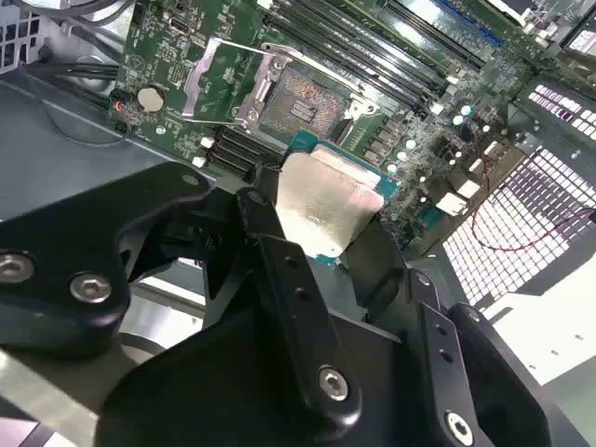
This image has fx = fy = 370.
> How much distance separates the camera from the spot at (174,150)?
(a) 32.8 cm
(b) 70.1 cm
a
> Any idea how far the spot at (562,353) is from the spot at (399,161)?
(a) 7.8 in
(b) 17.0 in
b
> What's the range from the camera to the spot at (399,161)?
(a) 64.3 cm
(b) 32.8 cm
b
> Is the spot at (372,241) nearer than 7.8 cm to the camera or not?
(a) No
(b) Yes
a
